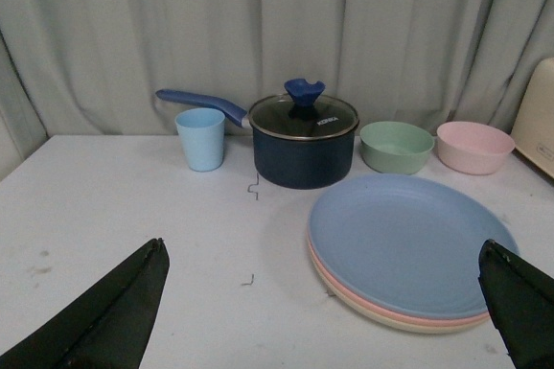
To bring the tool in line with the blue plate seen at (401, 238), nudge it right.
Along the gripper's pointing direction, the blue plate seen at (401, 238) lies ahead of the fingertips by 27.9cm.
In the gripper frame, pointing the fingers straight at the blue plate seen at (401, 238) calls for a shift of 13.8cm right and 24.3cm down.
